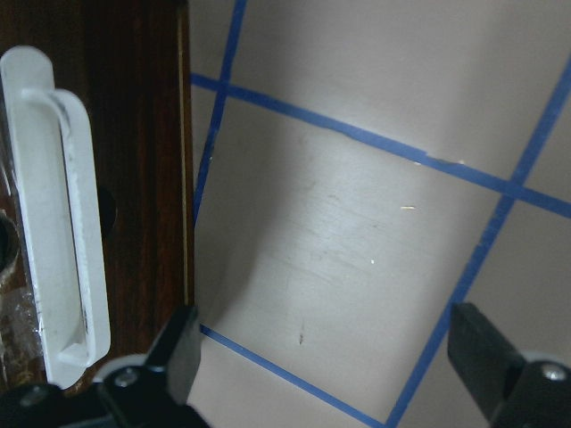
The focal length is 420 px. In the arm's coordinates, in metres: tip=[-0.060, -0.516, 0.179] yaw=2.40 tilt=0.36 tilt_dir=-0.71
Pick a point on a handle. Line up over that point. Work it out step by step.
Handle: pixel (70, 111)
Where the gripper would land: (394, 214)
Offset right in the image ≈ -0.138 m
Offset up in the image ≈ 0.078 m
Image right, in the arm's axes = (cos(yaw), sin(yaw)) = (cos(2.40), sin(2.40)) = (-0.737, 0.675)
Image up, in the arm's axes = (-sin(yaw), cos(yaw)) = (-0.675, -0.737)
Move = offset right × image right + offset up × image up = -0.138 × (-0.737, 0.675) + 0.078 × (-0.675, -0.737) = (0.049, -0.151) m
New position = tip + move = (-0.060, -0.516) + (0.049, -0.151) = (-0.011, -0.667) m
Length of the move = √(0.049² + (-0.151)²) = 0.159 m
Lined up already (within 0.02 m)? 0.159 ≥ 0.02, so no
